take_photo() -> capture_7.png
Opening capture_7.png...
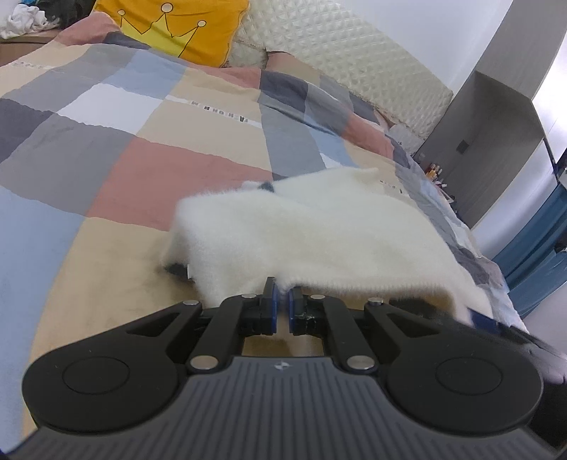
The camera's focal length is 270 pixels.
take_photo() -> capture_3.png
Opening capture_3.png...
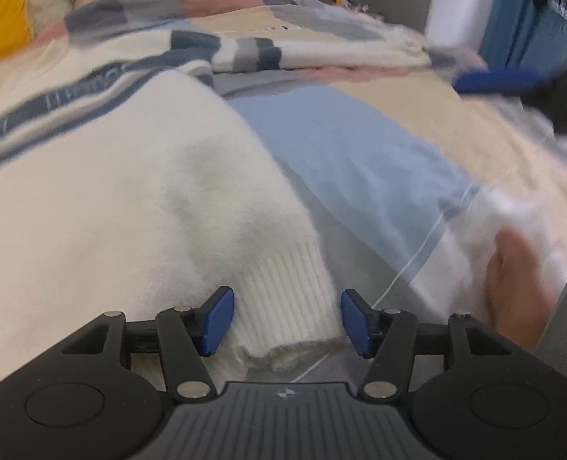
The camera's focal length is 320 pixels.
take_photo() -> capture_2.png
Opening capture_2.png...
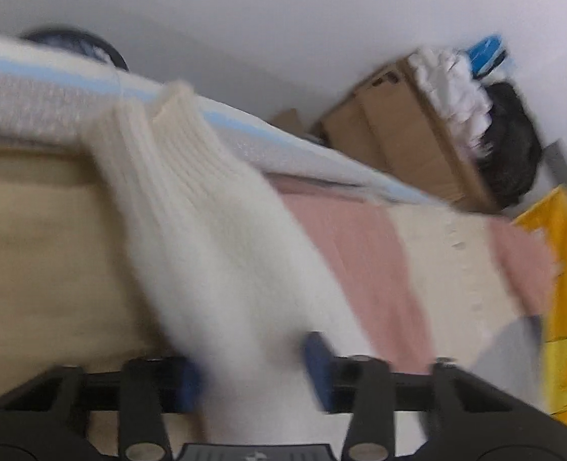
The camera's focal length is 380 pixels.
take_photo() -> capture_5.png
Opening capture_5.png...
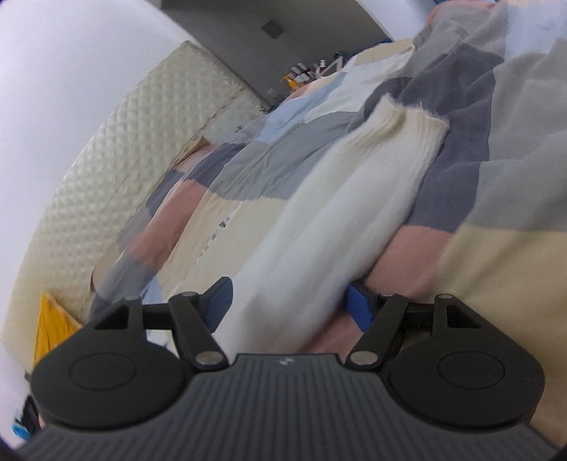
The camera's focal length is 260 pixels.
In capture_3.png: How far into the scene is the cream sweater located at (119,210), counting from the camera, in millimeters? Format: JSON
{"estimate_mm": 159}

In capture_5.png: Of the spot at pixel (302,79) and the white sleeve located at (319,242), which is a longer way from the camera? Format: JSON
{"estimate": "spot at pixel (302,79)"}

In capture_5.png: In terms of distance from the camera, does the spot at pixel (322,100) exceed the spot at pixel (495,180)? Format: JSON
{"estimate": true}

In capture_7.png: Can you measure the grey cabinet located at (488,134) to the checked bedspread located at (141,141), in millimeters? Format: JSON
{"estimate_mm": 1901}

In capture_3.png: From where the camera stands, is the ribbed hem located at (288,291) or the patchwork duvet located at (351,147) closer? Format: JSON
{"estimate": "ribbed hem"}

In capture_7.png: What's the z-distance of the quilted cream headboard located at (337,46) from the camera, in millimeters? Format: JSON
{"estimate_mm": 1027}

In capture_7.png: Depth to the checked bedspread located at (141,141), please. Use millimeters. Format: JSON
{"estimate_mm": 358}

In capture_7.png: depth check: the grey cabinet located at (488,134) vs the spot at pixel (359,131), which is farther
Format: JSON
{"estimate": "grey cabinet located at (488,134)"}

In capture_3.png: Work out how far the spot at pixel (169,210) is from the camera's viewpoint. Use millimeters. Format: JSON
{"estimate_mm": 155}

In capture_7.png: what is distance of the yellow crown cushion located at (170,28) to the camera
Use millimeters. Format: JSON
{"estimate_mm": 733}

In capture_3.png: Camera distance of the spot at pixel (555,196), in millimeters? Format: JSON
{"estimate_mm": 247}

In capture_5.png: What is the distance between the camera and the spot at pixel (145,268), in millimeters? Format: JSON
{"estimate_mm": 566}

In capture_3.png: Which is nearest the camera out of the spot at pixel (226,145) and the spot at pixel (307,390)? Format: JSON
{"estimate": "spot at pixel (307,390)"}

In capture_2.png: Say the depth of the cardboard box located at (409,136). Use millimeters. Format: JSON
{"estimate_mm": 871}

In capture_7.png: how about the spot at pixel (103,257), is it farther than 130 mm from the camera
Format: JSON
{"estimate": true}

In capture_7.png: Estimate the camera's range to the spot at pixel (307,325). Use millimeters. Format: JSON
{"estimate_mm": 101}

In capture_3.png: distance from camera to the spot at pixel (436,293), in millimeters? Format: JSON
{"estimate_mm": 159}

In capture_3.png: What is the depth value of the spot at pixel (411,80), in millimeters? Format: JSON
{"estimate_mm": 457}

